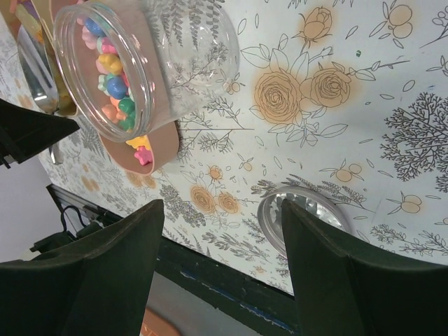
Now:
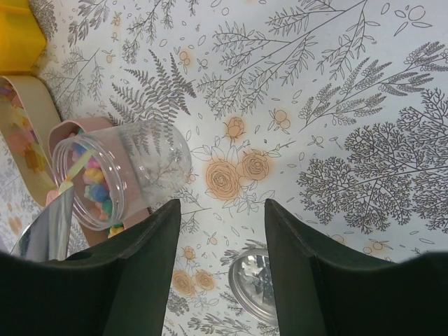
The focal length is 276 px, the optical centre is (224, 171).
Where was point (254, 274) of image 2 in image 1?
hidden
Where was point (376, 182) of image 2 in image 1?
out of view
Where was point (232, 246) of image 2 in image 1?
[269, 177]
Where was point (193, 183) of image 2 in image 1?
[236, 94]
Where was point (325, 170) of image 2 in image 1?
[438, 112]
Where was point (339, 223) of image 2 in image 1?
[424, 183]
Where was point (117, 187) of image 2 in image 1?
[142, 89]
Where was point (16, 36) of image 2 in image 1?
out of view
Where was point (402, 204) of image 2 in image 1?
out of view
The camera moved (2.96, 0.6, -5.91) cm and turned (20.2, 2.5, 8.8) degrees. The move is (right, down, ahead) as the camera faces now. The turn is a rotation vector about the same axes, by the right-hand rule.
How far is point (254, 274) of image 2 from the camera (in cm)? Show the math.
Match in image 1: hidden, so can't triangulate
Depth by eye ≈ 29.0 cm
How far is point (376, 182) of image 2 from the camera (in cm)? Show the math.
Match in image 1: out of view, so can't triangulate
Depth by eye ≈ 20.4 cm
